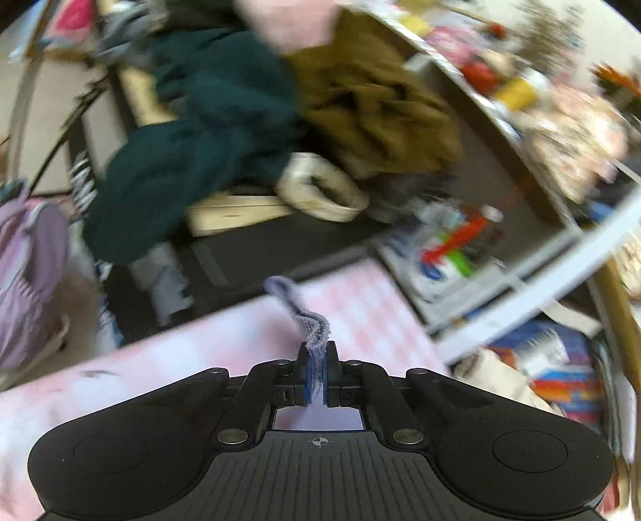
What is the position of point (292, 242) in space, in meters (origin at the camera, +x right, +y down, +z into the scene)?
(-0.026, -0.030, 0.262)

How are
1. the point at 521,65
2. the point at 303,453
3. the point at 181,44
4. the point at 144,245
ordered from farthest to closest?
the point at 521,65 → the point at 181,44 → the point at 144,245 → the point at 303,453

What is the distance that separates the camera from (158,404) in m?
0.068

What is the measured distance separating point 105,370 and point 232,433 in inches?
4.11

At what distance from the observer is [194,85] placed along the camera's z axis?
0.200m

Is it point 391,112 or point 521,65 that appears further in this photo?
point 521,65

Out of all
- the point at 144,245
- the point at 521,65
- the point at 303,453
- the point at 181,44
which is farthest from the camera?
the point at 521,65

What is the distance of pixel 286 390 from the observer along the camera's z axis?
94 millimetres

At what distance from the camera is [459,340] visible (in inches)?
16.25

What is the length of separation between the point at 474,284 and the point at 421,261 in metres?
0.100

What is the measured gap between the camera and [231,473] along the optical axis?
1.87 inches

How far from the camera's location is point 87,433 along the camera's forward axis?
0.048 meters

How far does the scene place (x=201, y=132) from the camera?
0.648 feet

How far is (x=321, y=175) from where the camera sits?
11.75 inches

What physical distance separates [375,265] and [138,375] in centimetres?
36.3

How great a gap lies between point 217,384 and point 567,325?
1.708 ft

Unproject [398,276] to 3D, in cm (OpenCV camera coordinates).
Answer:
(12.8, 0.0, 49.3)

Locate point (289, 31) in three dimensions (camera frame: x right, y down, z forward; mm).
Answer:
(-34, -255, 234)

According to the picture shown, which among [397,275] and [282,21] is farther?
[397,275]

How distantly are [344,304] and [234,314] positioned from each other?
14.1 cm

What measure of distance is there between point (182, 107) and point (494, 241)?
57.9 cm

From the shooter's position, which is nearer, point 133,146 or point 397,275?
point 133,146

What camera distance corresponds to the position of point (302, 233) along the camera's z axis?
273 millimetres
